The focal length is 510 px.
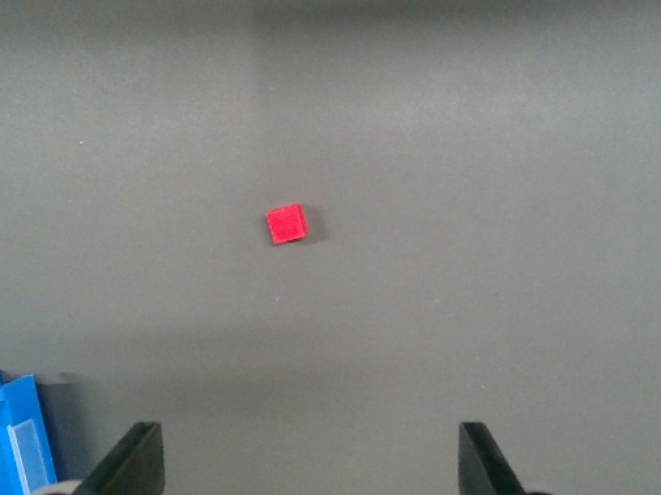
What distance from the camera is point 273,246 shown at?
0.601m

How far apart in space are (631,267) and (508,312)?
5.93 inches

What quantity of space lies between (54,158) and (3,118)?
0.075 m

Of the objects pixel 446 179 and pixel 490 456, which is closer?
pixel 490 456

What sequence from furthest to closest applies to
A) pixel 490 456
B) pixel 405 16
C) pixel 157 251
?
pixel 157 251 > pixel 405 16 > pixel 490 456

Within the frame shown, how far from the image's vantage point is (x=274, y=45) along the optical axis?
573mm

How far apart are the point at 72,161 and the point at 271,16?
287 mm

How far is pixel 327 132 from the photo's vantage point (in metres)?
0.583

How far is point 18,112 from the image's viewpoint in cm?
59.6

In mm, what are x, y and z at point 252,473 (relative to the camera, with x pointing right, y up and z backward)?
(-100, -291, -641)

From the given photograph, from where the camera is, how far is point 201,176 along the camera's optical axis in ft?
1.952

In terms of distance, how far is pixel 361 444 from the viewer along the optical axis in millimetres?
628

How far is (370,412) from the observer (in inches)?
24.49

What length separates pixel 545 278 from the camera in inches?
23.24

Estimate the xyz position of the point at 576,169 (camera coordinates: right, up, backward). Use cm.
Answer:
(28.0, 8.9, -57.3)

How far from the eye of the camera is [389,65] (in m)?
0.570

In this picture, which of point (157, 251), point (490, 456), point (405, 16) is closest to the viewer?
point (490, 456)

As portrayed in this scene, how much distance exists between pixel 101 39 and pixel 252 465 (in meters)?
0.545

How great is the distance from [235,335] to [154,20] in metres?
0.375

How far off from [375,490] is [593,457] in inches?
10.85

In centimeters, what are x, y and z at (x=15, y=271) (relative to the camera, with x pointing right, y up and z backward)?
(-38.9, -2.9, -62.1)

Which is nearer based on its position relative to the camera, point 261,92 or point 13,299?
point 261,92

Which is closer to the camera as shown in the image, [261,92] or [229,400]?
[261,92]
